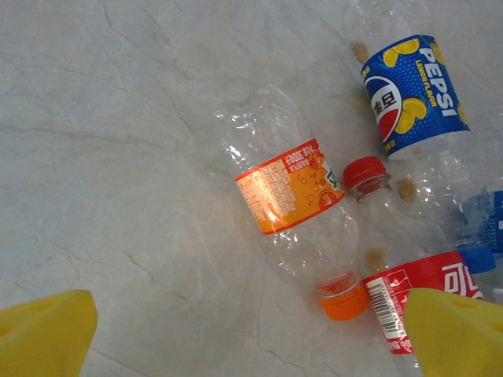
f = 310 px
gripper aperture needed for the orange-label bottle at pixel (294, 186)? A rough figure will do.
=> I'd put it at 55 mm.
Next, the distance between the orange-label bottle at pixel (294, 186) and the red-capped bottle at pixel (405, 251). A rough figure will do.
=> Estimated: 116 mm.
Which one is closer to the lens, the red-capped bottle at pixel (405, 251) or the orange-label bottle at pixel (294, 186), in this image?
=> The nearer one is the orange-label bottle.
